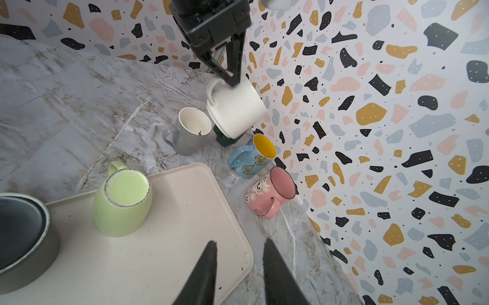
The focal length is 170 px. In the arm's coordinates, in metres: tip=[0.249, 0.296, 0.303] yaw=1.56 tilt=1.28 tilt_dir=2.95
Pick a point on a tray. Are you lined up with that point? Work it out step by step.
Tray: pixel (136, 268)
Spot straight below the gripper: (144, 299)
Gap right in the picture ≈ -0.025 m
Gap up in the picture ≈ 0.037 m
Picture right, in the arm's axes = (cos(yaw), sin(yaw)) = (cos(1.56), sin(1.56)) = (0.011, 1.000)
Picture up, in the arm's axes = (-sin(yaw), cos(yaw)) = (-1.000, 0.011)
Move = gap right × picture right + gap up × picture up = -0.025 × (0.011, 1.000) + 0.037 × (-1.000, 0.011) = (-0.037, -0.025) m
Goal = tip + move = (0.249, 0.296) + (-0.037, -0.025) = (0.212, 0.271) m
Length of the move = √((-0.037)² + (-0.025)²) = 0.045 m
Lined up (within 0.02 m)? 0.045 ≥ 0.02, so no
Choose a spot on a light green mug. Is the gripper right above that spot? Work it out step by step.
Light green mug: pixel (123, 199)
Spot straight below the gripper: (144, 299)
Gap right in the picture ≈ -0.077 m
Gap up in the picture ≈ 0.090 m
Picture right, in the arm's axes = (cos(yaw), sin(yaw)) = (cos(1.56), sin(1.56)) = (0.011, 1.000)
Picture up, in the arm's axes = (-sin(yaw), cos(yaw)) = (-1.000, 0.011)
Move = gap right × picture right + gap up × picture up = -0.077 × (0.011, 1.000) + 0.090 × (-1.000, 0.011) = (-0.091, -0.076) m
Goal = tip + move = (0.249, 0.296) + (-0.091, -0.076) = (0.158, 0.220) m
Length of the move = √((-0.091)² + (-0.076)²) = 0.119 m
Lined up (within 0.02 m)? 0.119 ≥ 0.02, so no
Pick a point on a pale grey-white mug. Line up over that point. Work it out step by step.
Pale grey-white mug: pixel (191, 136)
Spot straight below the gripper: (144, 299)
Gap right in the picture ≈ -0.010 m (measured parallel to the ground, though from here the point appears right of the landing spot)
Gap up in the picture ≈ 0.262 m
Picture right, in the arm's axes = (cos(yaw), sin(yaw)) = (cos(1.56), sin(1.56)) = (0.011, 1.000)
Picture up, in the arm's axes = (-sin(yaw), cos(yaw)) = (-1.000, 0.011)
Move = gap right × picture right + gap up × picture up = -0.010 × (0.011, 1.000) + 0.262 × (-1.000, 0.011) = (-0.262, -0.007) m
Goal = tip + move = (0.249, 0.296) + (-0.262, -0.007) = (-0.013, 0.289) m
Length of the move = √((-0.262)² + (-0.007)²) = 0.262 m
Lined up before the move (within 0.02 m)? 0.262 ≥ 0.02, so no
